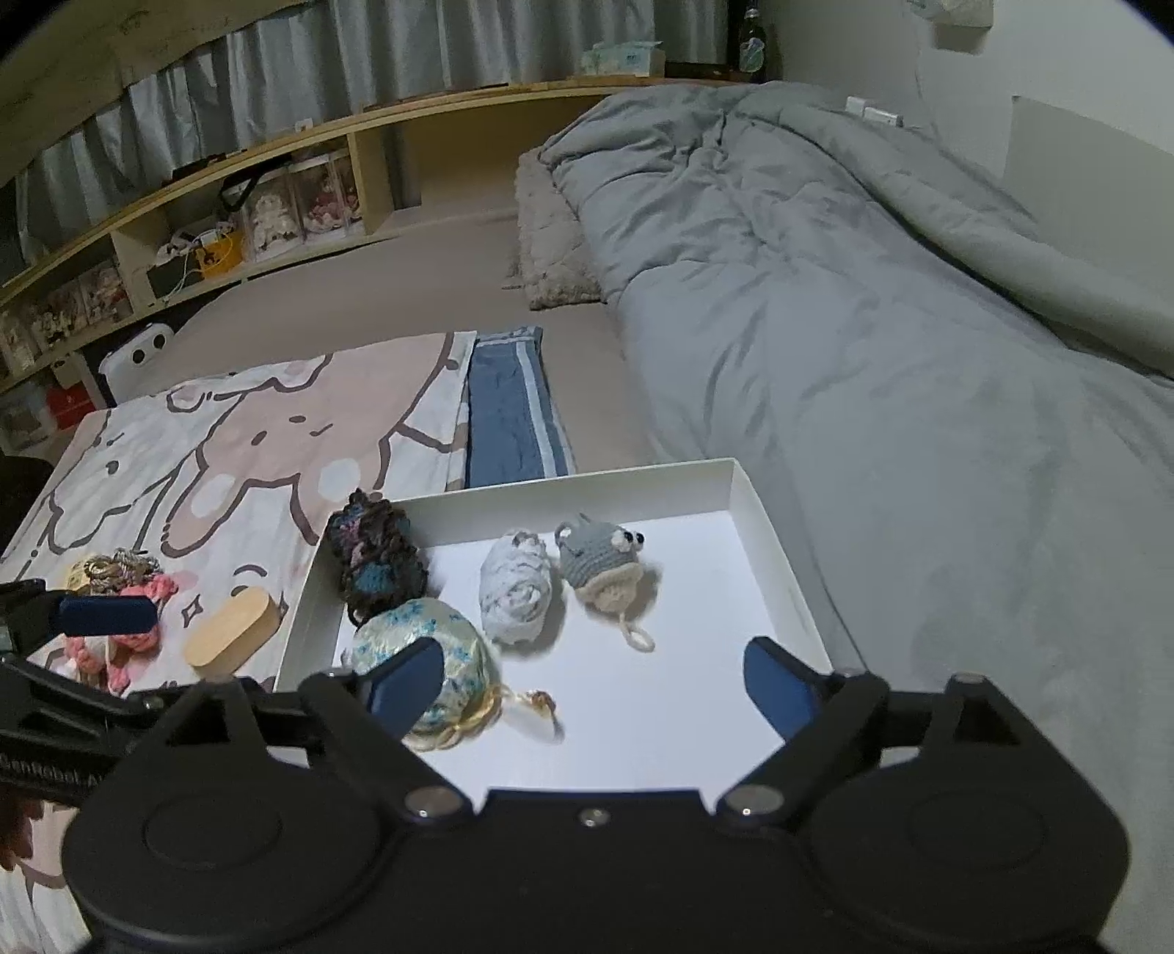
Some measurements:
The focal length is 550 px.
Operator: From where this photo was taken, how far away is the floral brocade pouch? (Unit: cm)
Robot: 30.5
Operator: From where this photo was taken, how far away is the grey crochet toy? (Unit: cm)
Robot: 33.8
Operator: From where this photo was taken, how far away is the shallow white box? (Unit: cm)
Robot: 35.3
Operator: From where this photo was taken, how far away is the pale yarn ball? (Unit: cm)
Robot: 32.9
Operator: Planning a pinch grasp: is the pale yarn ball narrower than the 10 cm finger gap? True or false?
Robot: True.
